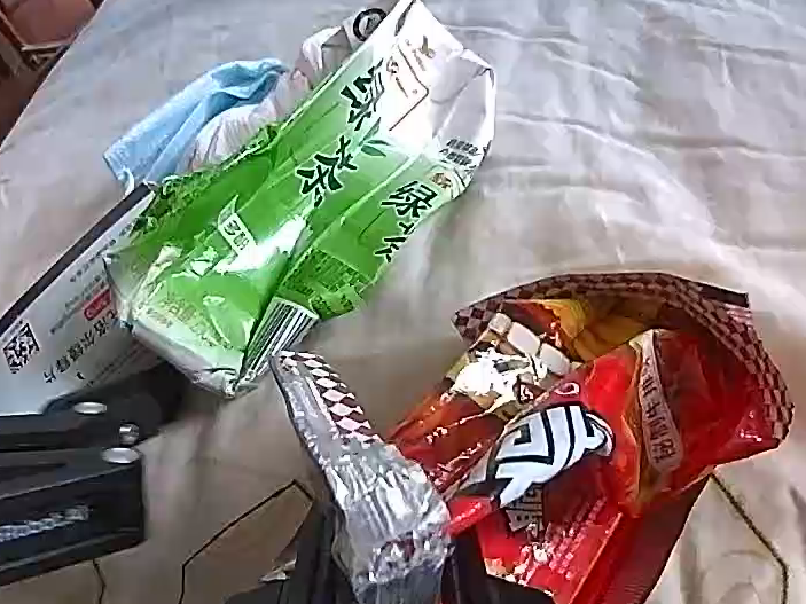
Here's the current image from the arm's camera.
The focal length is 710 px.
The width of the green wrapper is 1.9 inches.
